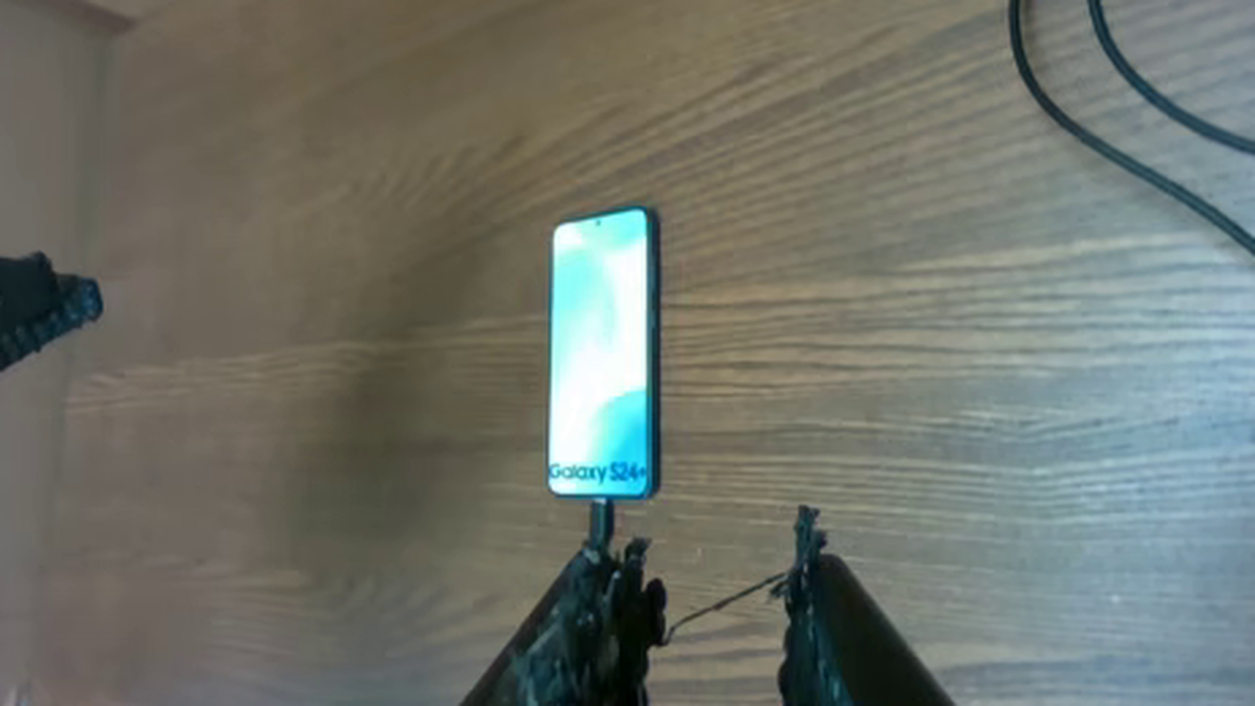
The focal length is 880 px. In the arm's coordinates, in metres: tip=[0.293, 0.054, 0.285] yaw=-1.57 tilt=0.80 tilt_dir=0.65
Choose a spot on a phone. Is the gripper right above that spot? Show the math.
Phone: pixel (604, 411)
Where the gripper would land: (1133, 480)
Gap right in the image ≈ -0.264 m
Gap up in the image ≈ 0.028 m
Image right, in the arm's axes = (cos(yaw), sin(yaw)) = (cos(-1.57), sin(-1.57)) = (0.001, -1.000)
Image up, in the arm's axes = (-sin(yaw), cos(yaw)) = (1.000, 0.001)
Move = gap right × image right + gap up × image up = -0.264 × (0.001, -1.000) + 0.028 × (1.000, 0.001) = (0.028, 0.264) m
Target = tip + move = (0.293, 0.054) + (0.028, 0.264) = (0.321, 0.318) m
Distance to move = √(0.028² + 0.264²) = 0.265 m
Lined up (within 0.02 m)? 0.265 ≥ 0.02, so no
